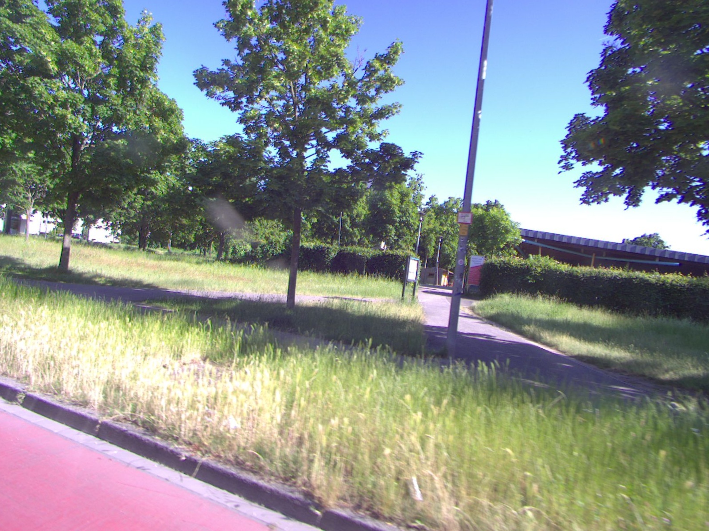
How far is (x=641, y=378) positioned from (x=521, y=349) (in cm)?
223

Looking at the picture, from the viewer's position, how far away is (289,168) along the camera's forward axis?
26.6ft

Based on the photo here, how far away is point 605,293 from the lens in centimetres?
2161

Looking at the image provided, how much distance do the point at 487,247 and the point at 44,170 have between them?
21714 mm

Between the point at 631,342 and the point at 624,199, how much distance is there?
5295 mm

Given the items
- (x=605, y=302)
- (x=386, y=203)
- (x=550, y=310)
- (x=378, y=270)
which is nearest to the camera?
(x=550, y=310)

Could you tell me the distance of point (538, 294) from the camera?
74.6 feet

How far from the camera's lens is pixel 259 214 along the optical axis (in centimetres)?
909

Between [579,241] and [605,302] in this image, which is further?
[579,241]

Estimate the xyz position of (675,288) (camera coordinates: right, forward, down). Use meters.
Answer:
(14.41, 20.53, 1.01)

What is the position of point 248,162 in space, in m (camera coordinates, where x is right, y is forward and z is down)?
(-2.13, 8.67, -1.98)

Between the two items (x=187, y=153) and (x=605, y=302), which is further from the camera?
(x=605, y=302)

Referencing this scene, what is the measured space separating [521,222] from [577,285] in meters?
5.23

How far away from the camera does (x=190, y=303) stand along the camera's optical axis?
10.3 metres

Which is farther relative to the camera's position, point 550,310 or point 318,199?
point 550,310

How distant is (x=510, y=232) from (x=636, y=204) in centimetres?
1644

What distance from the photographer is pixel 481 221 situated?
26694 millimetres

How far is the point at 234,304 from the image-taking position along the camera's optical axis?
34.5 feet

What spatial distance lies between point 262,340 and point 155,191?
9743 mm

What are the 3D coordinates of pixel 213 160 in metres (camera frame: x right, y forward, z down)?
(-3.24, 9.95, -2.32)

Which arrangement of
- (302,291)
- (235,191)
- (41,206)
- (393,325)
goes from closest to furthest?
(235,191) < (393,325) < (302,291) < (41,206)

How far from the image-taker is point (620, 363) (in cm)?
933

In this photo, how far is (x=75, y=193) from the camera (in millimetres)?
13439
